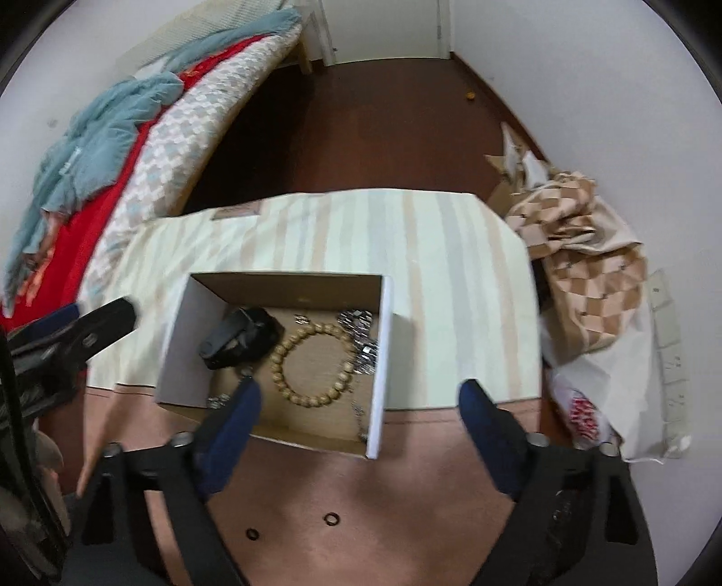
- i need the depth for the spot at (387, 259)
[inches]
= 10.7
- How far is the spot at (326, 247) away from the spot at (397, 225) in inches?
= 3.1
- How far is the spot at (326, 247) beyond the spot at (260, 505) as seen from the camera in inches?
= 3.6
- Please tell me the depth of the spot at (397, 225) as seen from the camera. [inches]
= 11.2
